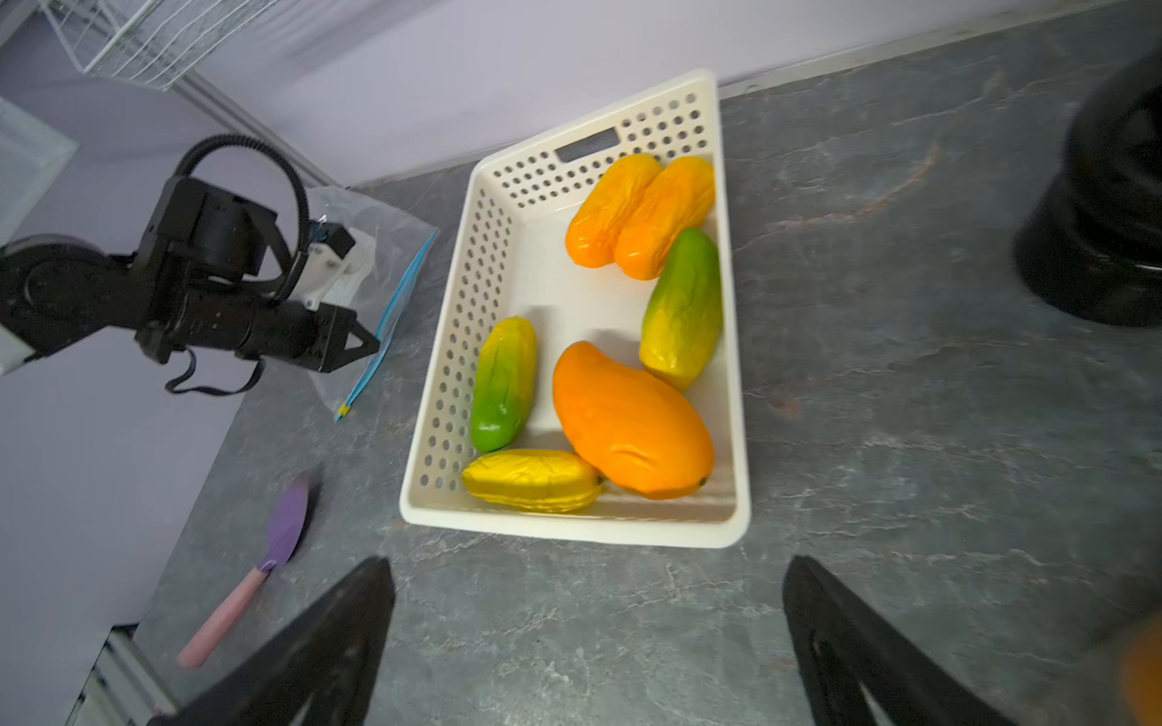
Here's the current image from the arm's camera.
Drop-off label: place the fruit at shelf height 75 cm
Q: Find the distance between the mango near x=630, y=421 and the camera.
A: 27.1 cm.
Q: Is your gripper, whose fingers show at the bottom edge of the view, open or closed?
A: Open
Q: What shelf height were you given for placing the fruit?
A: The shelf height given is 75 cm.
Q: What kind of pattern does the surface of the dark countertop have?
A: Marble-like veins
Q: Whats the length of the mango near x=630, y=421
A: 13.5 cm.
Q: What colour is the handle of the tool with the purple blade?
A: The handle is pink.
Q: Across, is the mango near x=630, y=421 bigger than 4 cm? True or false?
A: True.
